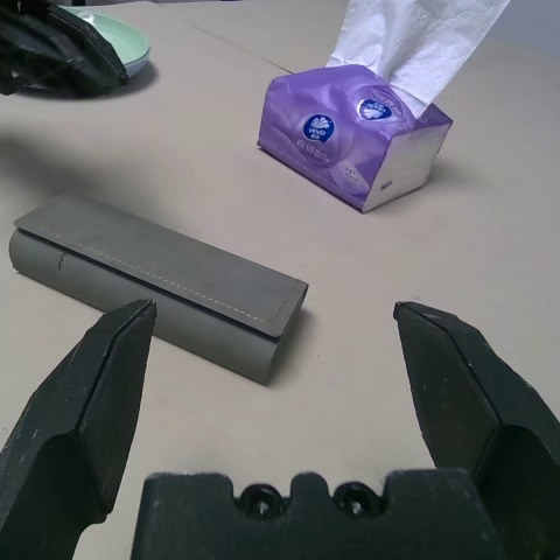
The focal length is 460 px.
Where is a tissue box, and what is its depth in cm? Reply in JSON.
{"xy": [335, 123], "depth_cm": 34.1}
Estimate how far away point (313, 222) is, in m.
0.332
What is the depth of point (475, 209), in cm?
38.2
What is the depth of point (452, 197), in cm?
39.1
